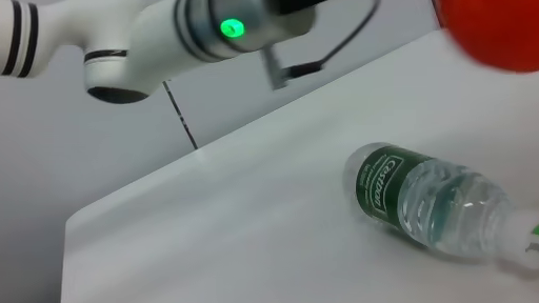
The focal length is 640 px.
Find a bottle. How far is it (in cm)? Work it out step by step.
Position in the image: (434, 200)
Endpoints: (436, 249), (467, 167)
Size in pixels = √((467 - 436)² + (249 - 167)²) = 88 px
True size ≈ 5.7 cm
Distance from the camera = focal length · true size / size in pixels = 640 · 5.7 / 88 = 41.5 cm
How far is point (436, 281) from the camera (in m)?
0.415
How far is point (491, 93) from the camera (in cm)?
65.4
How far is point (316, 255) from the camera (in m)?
0.502
